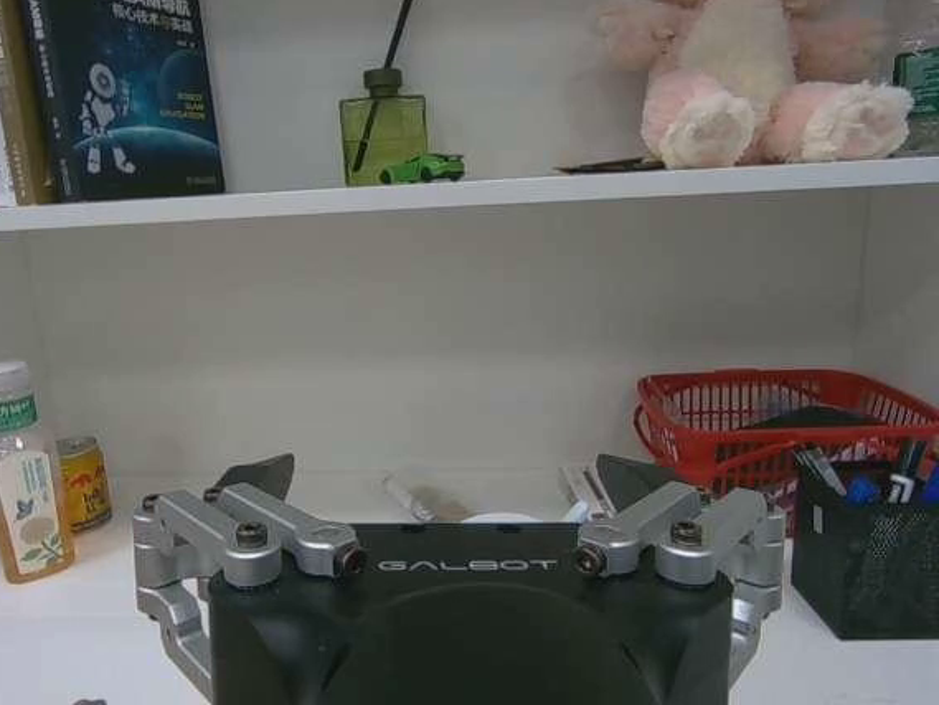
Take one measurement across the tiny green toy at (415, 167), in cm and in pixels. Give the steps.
Physical size ≈ 6.7 cm
Endpoints: (381, 170), (465, 165)
Size in the image = √((465 - 381)² + (170 - 165)²) = 84 px
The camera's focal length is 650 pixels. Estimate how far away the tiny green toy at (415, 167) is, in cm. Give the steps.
Distance from the camera = focal length · physical size / size in the image = 650 · 6.7 / 84 = 51.8 cm
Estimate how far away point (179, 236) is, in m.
0.710
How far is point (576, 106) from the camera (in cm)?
65.7
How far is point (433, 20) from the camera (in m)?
0.651
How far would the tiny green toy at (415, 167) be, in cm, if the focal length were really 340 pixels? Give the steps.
Distance from the camera = focal length · physical size / size in the image = 340 · 6.7 / 84 = 27.1 cm
